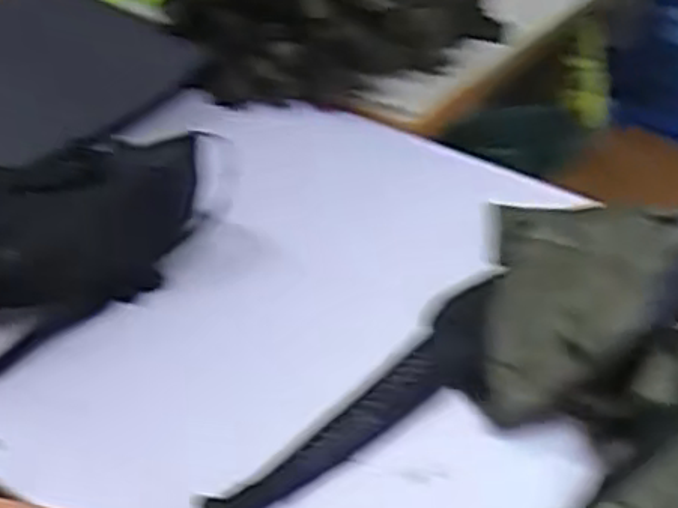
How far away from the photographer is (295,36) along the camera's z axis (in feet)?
3.301

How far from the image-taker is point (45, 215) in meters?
0.767

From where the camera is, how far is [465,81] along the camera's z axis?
3.784 ft

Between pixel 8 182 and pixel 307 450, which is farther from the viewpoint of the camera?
pixel 8 182

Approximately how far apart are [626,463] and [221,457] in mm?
317

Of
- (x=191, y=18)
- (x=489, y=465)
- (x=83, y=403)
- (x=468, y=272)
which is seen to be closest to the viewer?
(x=489, y=465)

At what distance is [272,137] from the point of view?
0.958 metres

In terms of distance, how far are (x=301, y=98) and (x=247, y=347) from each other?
37.6 cm

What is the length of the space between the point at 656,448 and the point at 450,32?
66.3 centimetres

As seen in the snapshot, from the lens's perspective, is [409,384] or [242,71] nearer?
[409,384]

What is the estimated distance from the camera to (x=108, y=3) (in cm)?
113.9

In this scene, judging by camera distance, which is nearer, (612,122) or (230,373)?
(230,373)

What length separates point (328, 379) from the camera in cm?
78.9

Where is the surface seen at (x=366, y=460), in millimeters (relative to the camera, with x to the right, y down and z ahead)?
(19, 144, 659)

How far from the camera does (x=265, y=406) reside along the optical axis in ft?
2.567

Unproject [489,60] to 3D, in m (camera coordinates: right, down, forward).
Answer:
(0.186, -0.240, 1.178)

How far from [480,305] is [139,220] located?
0.302 metres

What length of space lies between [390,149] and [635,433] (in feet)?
1.402

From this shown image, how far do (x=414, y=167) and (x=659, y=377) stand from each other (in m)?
0.368

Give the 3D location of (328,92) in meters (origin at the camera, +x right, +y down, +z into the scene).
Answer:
(-0.012, -0.180, 1.049)

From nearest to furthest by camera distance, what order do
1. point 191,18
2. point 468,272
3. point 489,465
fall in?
point 489,465
point 468,272
point 191,18

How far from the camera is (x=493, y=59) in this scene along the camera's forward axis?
46.17 inches

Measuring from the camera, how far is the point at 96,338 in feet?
2.478
